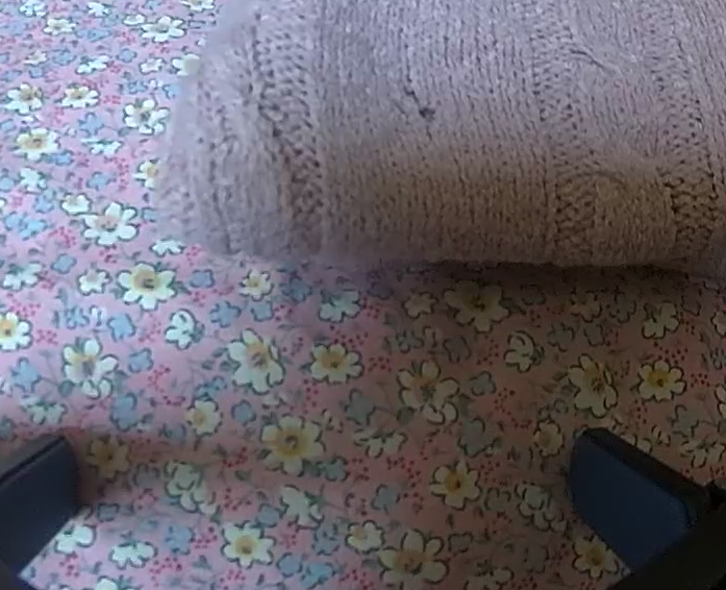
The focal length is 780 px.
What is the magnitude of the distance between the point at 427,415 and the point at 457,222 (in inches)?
1.52

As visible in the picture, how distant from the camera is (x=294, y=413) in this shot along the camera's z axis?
0.462 ft

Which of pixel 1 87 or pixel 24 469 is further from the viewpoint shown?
pixel 1 87

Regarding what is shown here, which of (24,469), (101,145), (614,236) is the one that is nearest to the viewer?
(24,469)

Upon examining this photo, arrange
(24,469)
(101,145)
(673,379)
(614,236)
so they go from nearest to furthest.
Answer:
(24,469)
(614,236)
(673,379)
(101,145)

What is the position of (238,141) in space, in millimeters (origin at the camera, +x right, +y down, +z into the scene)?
(-18, -23, 111)

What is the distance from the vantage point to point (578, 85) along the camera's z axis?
125 millimetres

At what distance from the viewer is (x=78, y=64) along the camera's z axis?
7.77 inches

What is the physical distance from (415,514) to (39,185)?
114 mm

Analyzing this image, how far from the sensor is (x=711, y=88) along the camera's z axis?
12.5 cm

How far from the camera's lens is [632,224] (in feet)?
0.411

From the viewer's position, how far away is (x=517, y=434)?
141 millimetres

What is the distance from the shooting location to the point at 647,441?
141mm

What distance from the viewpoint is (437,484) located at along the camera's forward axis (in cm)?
13.5

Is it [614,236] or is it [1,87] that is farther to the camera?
[1,87]

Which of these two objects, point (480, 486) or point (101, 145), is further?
point (101, 145)

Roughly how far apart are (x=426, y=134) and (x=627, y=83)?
3.8 cm

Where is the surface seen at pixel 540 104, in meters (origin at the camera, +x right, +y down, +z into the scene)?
(0.029, -0.031, 0.123)

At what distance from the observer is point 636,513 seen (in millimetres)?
107

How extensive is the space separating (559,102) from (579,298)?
0.048 metres

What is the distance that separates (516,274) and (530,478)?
0.044 metres

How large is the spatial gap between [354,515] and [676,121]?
0.087 metres

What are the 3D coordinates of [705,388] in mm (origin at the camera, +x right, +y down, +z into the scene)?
(70, 20, 148)
